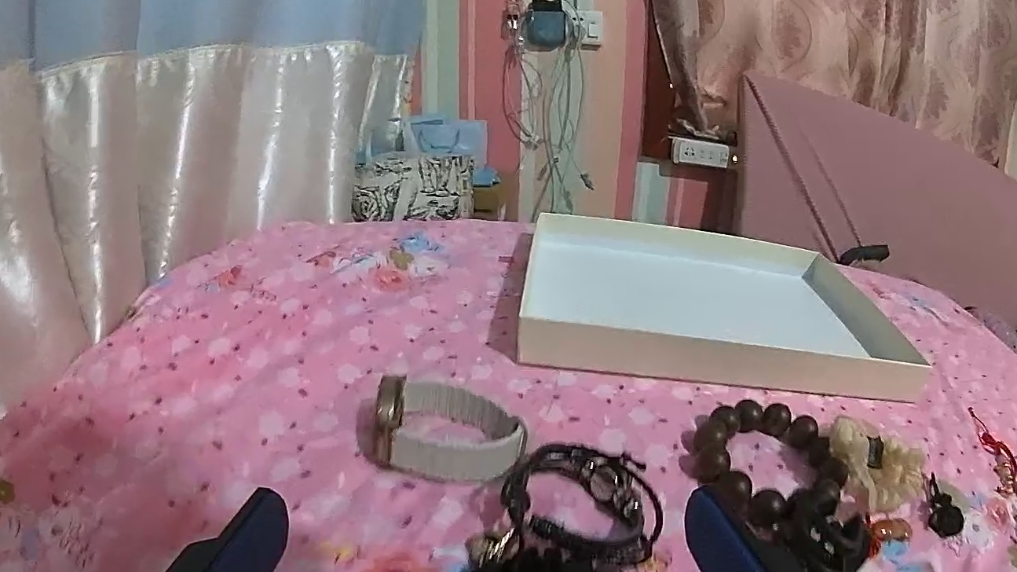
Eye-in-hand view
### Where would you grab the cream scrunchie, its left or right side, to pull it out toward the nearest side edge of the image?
right

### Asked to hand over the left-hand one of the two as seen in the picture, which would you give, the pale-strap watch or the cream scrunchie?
the pale-strap watch

